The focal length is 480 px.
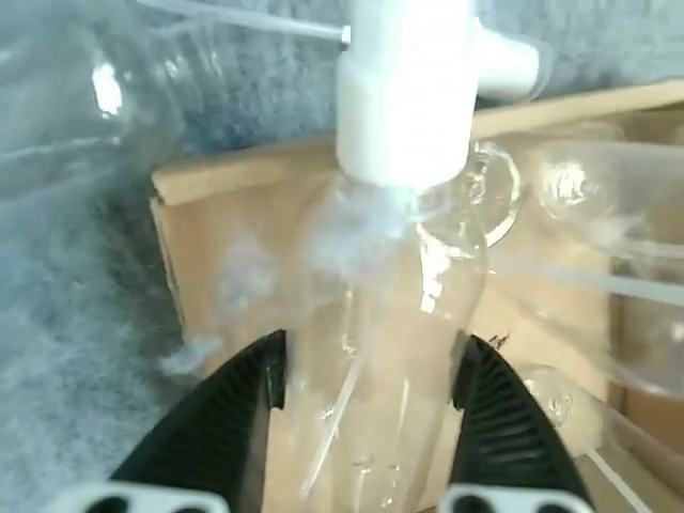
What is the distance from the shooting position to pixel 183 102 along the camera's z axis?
0.129 metres

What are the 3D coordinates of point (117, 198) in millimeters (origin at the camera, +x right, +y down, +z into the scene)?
(-64, -16, 131)

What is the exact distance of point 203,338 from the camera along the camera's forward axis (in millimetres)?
148

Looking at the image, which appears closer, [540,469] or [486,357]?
[540,469]

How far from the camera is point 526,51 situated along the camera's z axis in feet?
0.445

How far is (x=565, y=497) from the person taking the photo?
2.96 inches

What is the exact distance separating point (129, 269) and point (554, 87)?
14.1 cm

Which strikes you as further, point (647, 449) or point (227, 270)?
point (647, 449)

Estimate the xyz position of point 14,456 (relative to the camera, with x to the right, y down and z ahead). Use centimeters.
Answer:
(-10.2, 6.0, 14.3)

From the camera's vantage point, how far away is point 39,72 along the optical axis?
118mm

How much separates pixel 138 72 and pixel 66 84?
0.057 ft

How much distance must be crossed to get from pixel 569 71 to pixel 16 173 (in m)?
0.163

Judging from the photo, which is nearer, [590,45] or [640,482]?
[590,45]

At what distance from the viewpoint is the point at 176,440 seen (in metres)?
0.085

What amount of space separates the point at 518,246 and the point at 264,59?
0.101 metres

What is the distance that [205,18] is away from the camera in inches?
4.90

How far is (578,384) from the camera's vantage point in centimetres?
18.9
